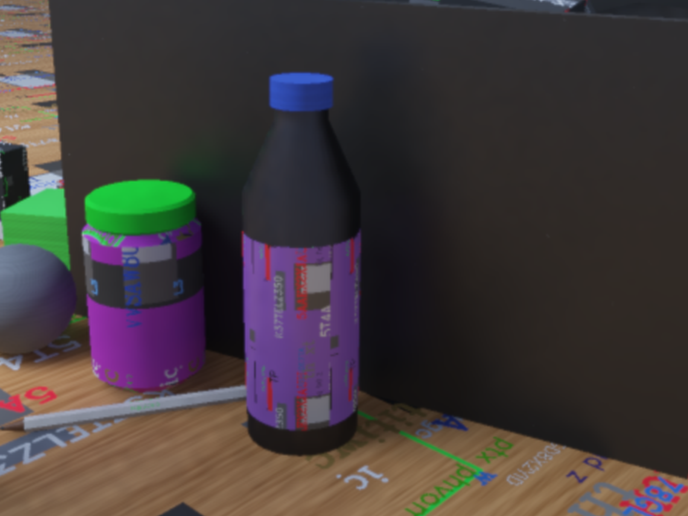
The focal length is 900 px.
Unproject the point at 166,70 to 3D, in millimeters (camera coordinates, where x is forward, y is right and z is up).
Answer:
(522, -103, 109)

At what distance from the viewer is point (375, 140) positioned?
1.542 ft

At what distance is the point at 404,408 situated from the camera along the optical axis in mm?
508

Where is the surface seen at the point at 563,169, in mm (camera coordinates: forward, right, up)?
(426, 105, 42)

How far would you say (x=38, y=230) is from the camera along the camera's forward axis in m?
0.629

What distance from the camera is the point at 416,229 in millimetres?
475

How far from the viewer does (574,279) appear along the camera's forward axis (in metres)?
0.441

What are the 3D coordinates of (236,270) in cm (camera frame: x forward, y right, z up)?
(54.2, -6.4, -0.7)

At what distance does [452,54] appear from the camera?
0.434 meters

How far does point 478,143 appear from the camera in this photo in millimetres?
443

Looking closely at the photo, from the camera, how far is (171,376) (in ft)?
1.704

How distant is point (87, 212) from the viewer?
1.632 feet

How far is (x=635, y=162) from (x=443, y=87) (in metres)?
0.100
